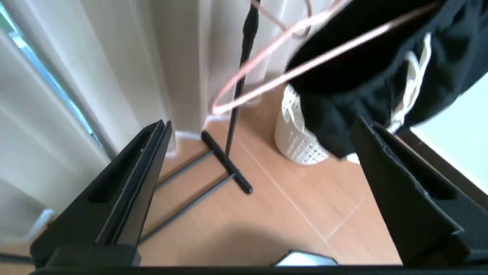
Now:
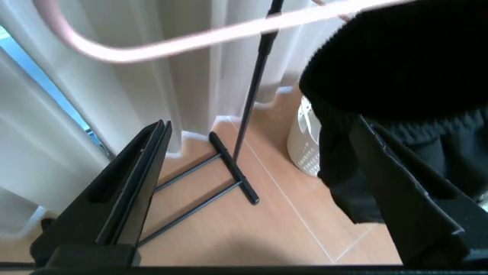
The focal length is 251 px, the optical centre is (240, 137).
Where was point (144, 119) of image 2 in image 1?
[141, 120]
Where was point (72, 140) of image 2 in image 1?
[77, 141]
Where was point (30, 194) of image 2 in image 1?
[36, 194]
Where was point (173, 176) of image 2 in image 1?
[170, 174]
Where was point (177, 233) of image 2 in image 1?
[178, 226]
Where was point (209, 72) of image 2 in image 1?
[199, 72]
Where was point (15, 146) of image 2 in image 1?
[27, 148]
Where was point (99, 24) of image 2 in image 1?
[102, 33]
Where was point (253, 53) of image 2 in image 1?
[237, 52]
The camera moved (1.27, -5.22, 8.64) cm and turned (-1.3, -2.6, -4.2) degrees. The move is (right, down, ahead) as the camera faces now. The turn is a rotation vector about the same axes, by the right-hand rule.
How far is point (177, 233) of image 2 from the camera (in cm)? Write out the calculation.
Same point in image 1: (178, 226)
Lens distortion: small
With the camera's turn undone = (178, 226) rotated by (1.3, 2.6, 4.2) degrees = (184, 214)
Shift in y = 214 - 233 = -19 px
Pixels from centre = 214 - 137 = 77 px
Depth = (focal length · move down - pixels from centre · move ahead) / shift = (251 · (-5.22) - 77 · 8.64) / (-19) = (-1310.22 - 665.28) / (-19) = -1975.5 / (-19) = 104.0 cm
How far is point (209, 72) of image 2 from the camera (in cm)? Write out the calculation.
Same point in image 1: (199, 72)
Lens distortion: small
With the camera's turn undone = (199, 72) rotated by (1.3, 2.6, 4.2) degrees = (215, 64)
Shift in y = 64 - 72 = -8 px, too small to triangulate
Estimated depth ≈ 83.4 cm
